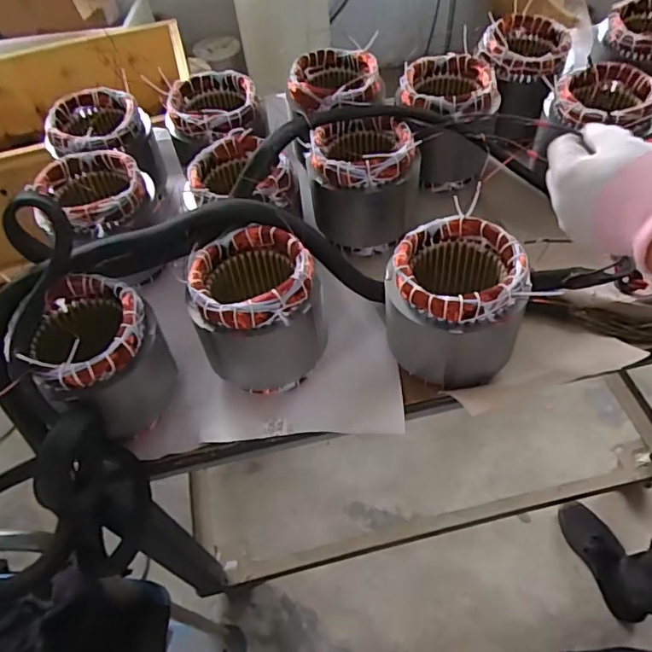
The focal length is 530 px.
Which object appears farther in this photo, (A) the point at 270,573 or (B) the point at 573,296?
(A) the point at 270,573

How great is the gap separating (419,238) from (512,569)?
0.976 m

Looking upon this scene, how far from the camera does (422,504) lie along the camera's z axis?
53.22 inches

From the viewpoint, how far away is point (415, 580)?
1218 mm

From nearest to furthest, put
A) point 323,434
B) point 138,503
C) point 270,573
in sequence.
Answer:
point 138,503 → point 323,434 → point 270,573

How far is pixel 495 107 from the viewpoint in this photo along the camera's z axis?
78.4 centimetres

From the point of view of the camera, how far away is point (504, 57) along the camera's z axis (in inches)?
31.58

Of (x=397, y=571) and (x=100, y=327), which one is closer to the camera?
(x=100, y=327)

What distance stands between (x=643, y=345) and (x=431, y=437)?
31.51 inches

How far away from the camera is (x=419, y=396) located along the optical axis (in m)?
0.640

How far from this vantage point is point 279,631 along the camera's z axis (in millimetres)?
1167

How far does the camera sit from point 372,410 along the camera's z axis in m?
0.628

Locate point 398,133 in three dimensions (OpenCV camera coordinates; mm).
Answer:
(98, -261, 717)

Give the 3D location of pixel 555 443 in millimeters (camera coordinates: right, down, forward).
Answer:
(599, 307, 1383)

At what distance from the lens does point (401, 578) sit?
1.216m

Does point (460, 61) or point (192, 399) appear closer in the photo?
point (192, 399)

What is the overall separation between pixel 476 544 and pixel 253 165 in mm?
1043

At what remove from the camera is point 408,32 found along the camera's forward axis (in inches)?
82.83

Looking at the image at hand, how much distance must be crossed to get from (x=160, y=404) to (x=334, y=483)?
31.47 inches

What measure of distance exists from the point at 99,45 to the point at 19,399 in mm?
1465

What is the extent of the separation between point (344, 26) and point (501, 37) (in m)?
1.462

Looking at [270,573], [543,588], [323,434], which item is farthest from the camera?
[543,588]

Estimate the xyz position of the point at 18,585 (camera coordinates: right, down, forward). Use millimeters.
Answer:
(-298, 251, 512)
